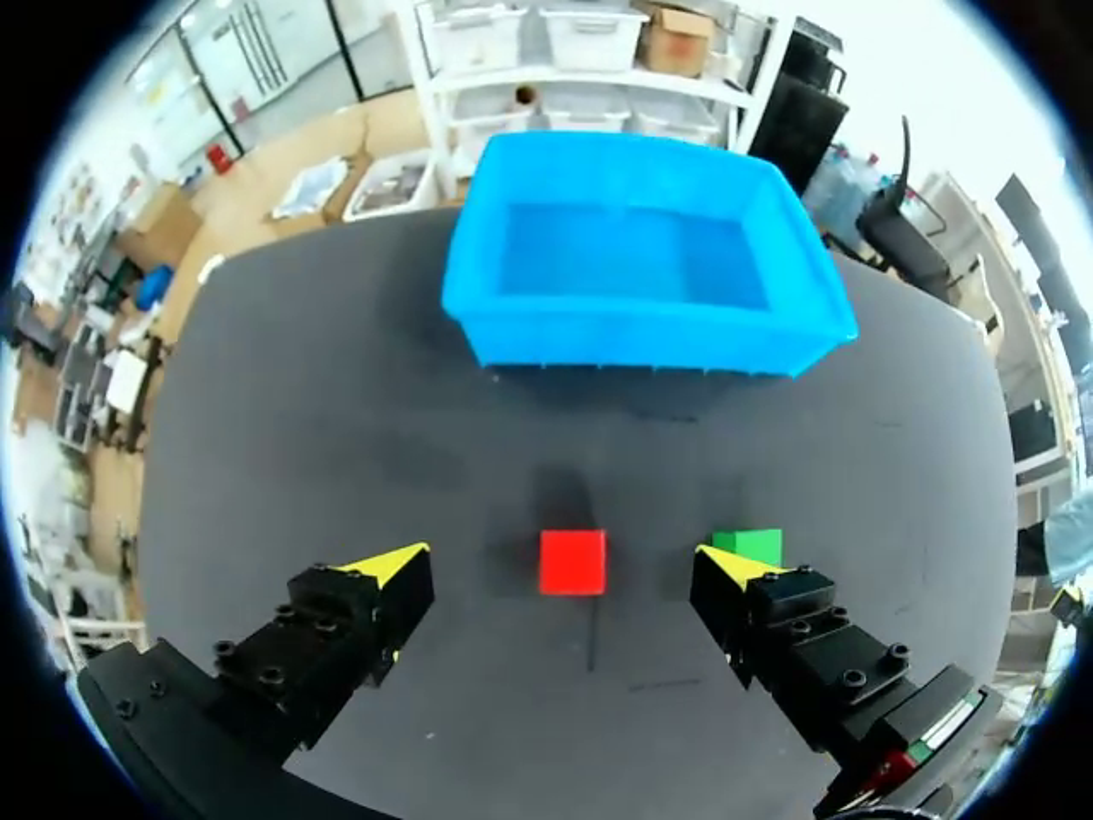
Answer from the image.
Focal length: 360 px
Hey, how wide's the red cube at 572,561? About 3.1 centimeters
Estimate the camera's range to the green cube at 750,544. About 16.1 centimeters
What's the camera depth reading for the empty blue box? About 24.7 centimeters
